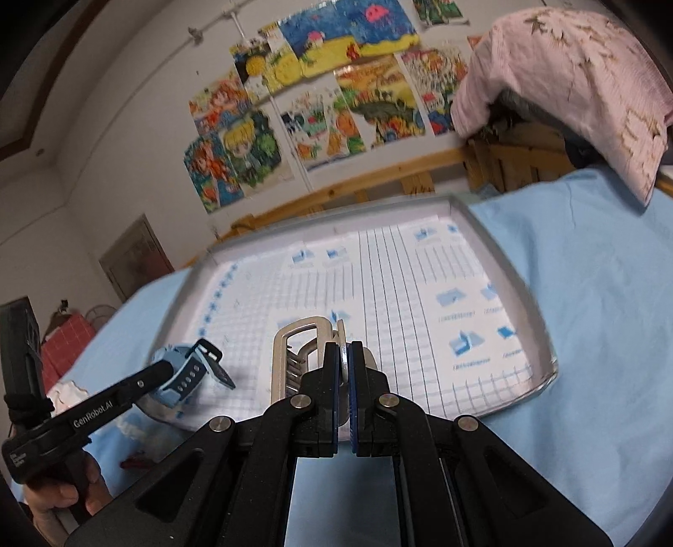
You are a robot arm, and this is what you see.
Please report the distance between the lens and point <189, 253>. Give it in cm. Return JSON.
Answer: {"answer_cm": 130.7}
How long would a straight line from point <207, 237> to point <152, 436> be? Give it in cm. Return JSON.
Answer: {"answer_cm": 124.3}
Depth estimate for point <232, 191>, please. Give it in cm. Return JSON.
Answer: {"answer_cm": 108.6}
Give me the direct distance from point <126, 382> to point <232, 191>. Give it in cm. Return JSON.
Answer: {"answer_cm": 114.1}
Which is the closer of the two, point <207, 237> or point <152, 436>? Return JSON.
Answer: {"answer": "point <152, 436>"}
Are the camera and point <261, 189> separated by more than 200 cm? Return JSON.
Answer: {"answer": false}
